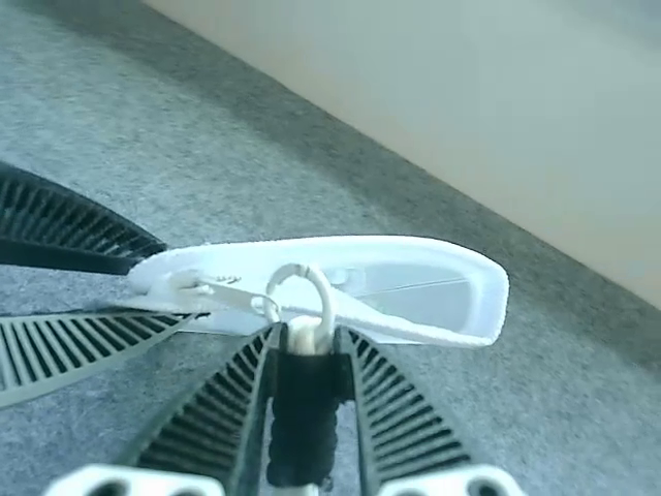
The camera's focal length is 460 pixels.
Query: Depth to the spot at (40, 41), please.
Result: About 481 mm.
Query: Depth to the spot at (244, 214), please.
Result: About 397 mm.
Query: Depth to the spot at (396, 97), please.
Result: About 502 mm.
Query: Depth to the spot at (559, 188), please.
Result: About 475 mm.
